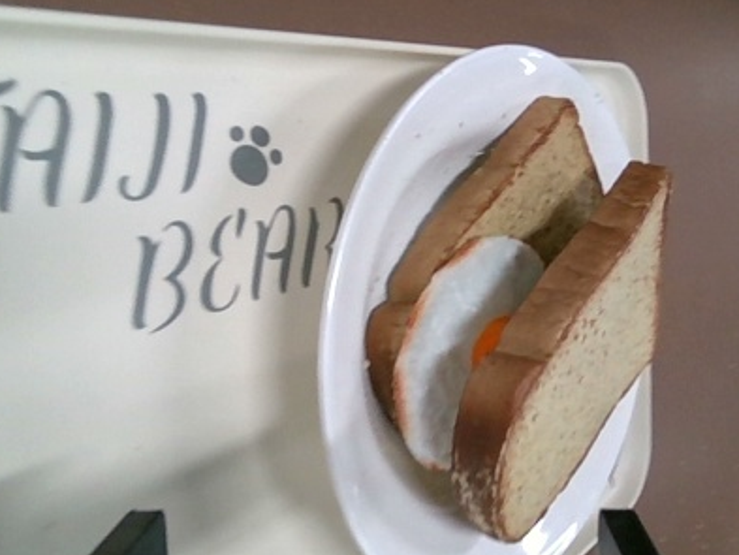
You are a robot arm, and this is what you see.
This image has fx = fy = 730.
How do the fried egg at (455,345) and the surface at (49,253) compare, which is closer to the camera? The surface at (49,253), it seems.
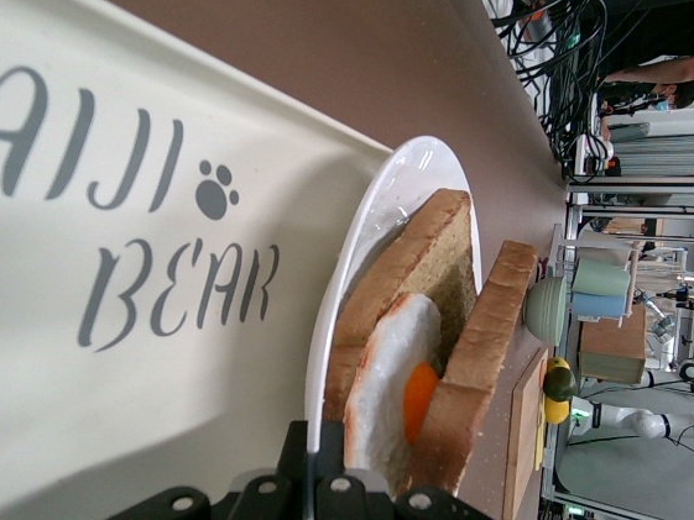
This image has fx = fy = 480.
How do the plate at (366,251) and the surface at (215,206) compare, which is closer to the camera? The surface at (215,206), it seems.
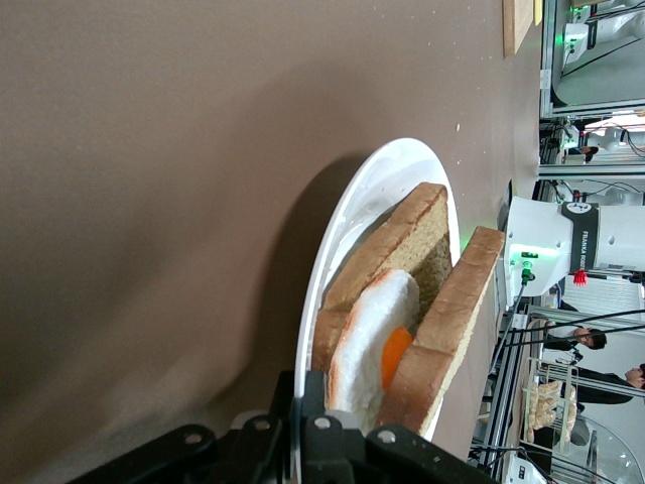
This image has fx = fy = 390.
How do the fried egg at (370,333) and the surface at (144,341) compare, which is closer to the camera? The surface at (144,341), it seems.
